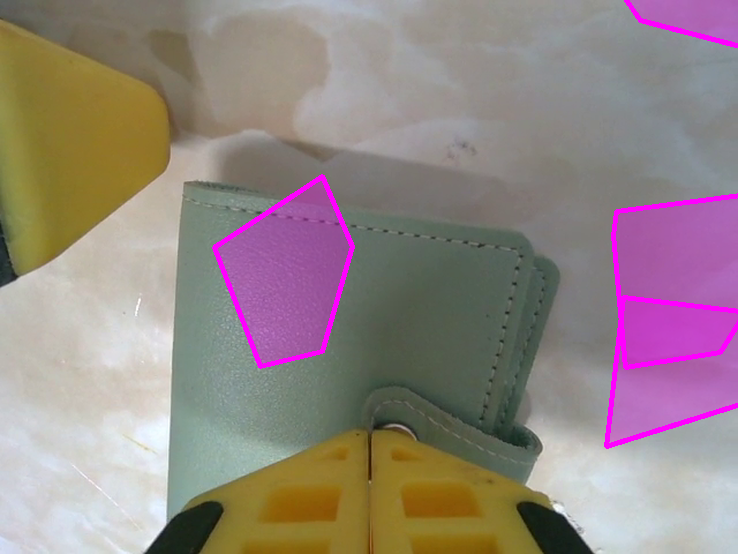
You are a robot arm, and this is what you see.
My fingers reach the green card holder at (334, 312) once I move 7mm to the left, 28mm up and 9mm forward.
